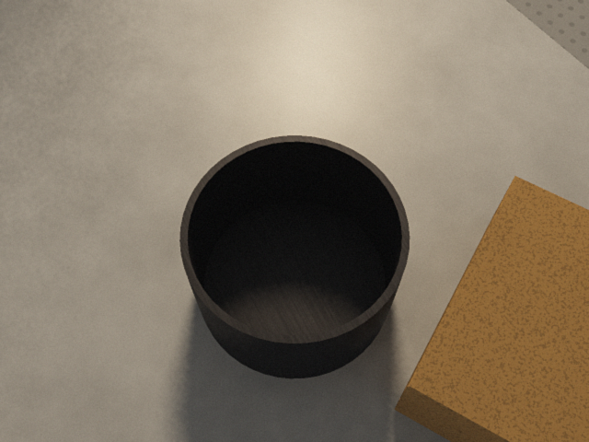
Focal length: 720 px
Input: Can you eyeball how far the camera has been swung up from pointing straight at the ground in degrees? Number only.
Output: 27
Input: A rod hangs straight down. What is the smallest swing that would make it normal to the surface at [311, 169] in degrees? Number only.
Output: 90
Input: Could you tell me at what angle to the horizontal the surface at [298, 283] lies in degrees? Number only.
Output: 0
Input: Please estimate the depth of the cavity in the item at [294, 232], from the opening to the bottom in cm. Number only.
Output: 7.5
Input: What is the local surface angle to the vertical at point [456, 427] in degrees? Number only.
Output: 0
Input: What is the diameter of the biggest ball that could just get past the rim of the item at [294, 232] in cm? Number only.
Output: 12.1
